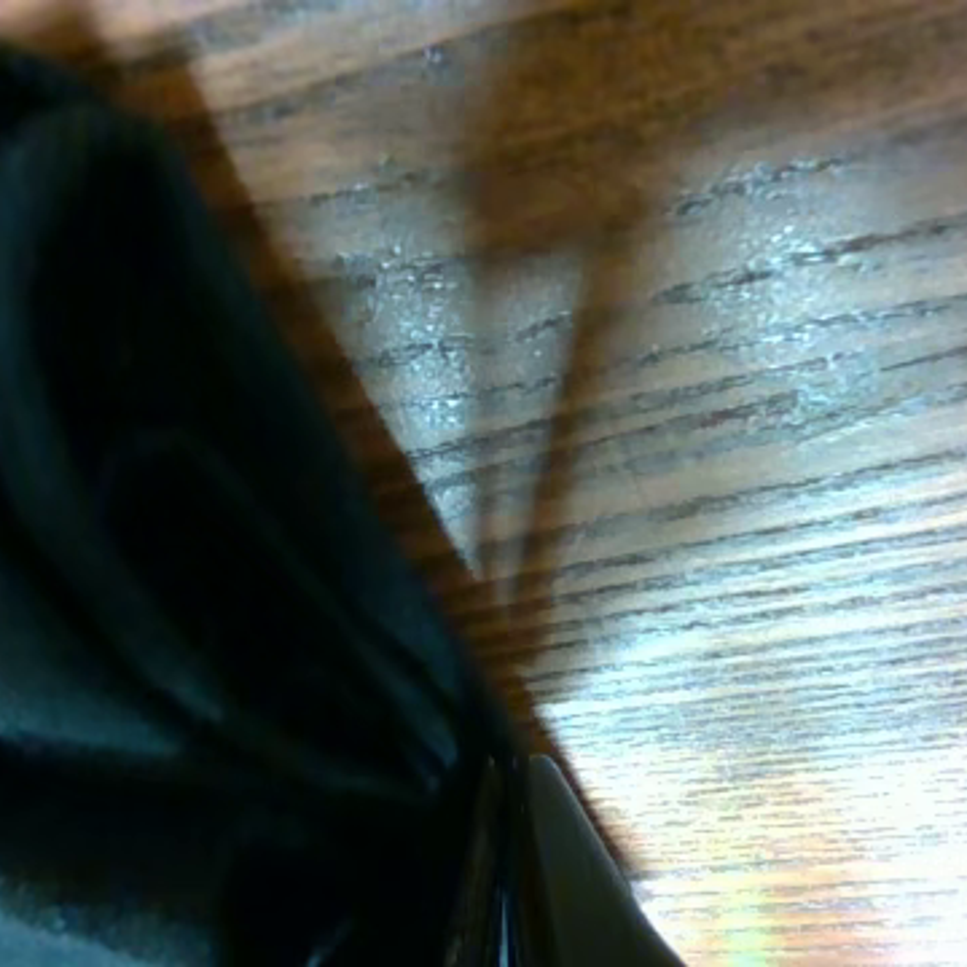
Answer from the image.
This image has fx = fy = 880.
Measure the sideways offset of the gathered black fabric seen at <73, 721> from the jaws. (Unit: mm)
38 mm left.
